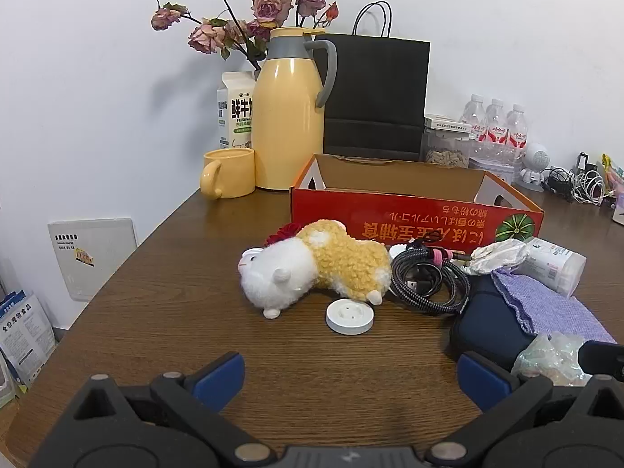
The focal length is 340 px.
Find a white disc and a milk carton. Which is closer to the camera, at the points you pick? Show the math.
White disc: at (349, 316), depth ≈ 28.4 cm
Milk carton: at (234, 106), depth ≈ 59.1 cm
Compare the depths: 28.4 < 59.1
Closer: white disc
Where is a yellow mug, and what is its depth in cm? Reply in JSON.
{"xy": [228, 171], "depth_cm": 53.9}
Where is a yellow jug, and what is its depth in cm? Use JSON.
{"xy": [289, 111], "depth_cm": 53.5}
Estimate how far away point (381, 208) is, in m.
0.389
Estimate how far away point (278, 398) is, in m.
0.215
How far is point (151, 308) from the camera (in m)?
0.285
